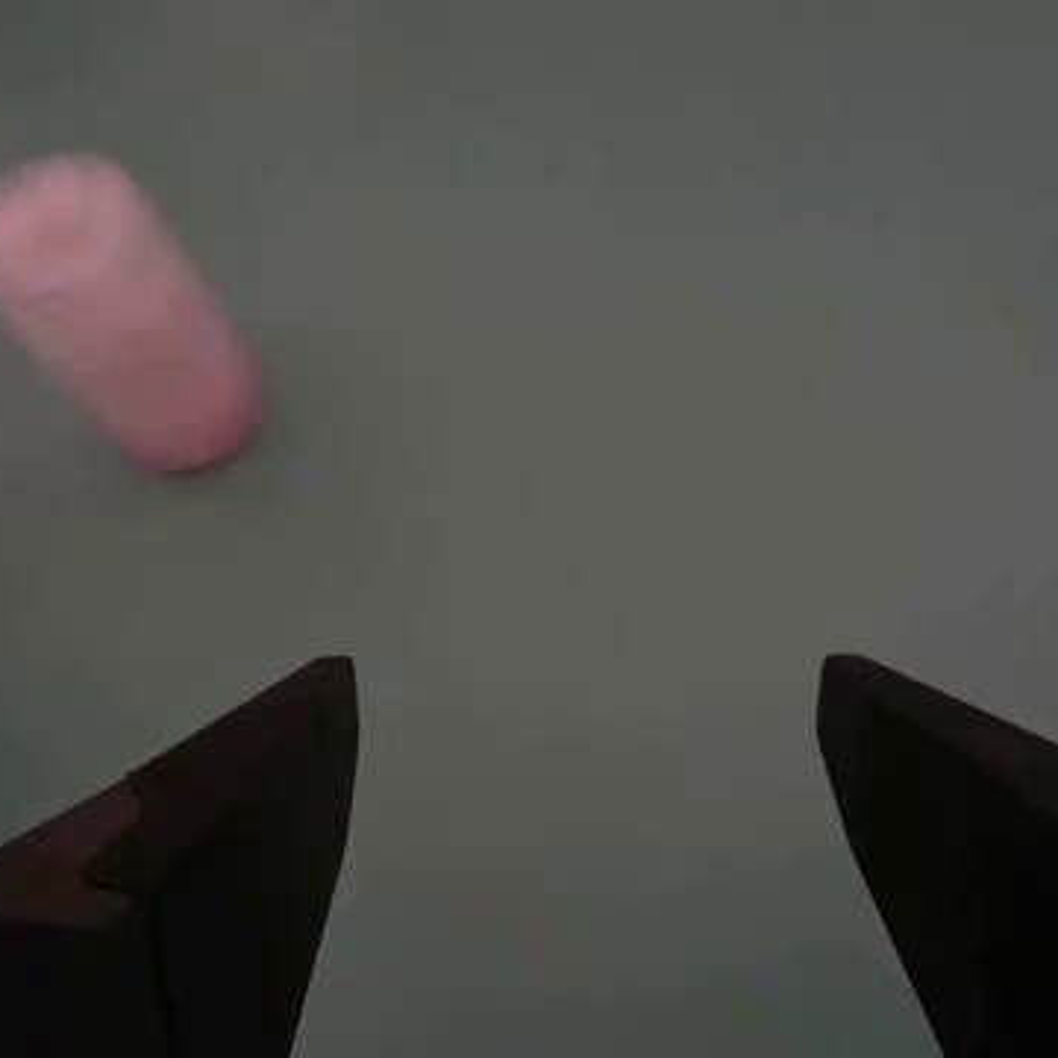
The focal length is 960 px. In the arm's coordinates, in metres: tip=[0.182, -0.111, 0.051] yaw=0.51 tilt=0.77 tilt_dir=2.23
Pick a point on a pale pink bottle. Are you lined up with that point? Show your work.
Pale pink bottle: pixel (110, 307)
Where the gripper would land if lowered vertically: (620, 791)
Gap right in the image ≈ -0.081 m
Gap up in the image ≈ 0.076 m
Image right, in the arm's axes = (cos(yaw), sin(yaw)) = (cos(0.51), sin(0.51)) = (0.873, 0.488)
Image up, in the arm's axes = (-sin(yaw), cos(yaw)) = (-0.488, 0.873)
Move = gap right × image right + gap up × image up = -0.081 × (0.873, 0.488) + 0.076 × (-0.488, 0.873) = (-0.108, 0.027) m
Target = tip + move = (0.182, -0.111) + (-0.108, 0.027) = (0.074, -0.084) m
Length of the move = √((-0.108)² + 0.027²) = 0.111 m
Lined up (within 0.02 m)? 0.111 ≥ 0.02, so no
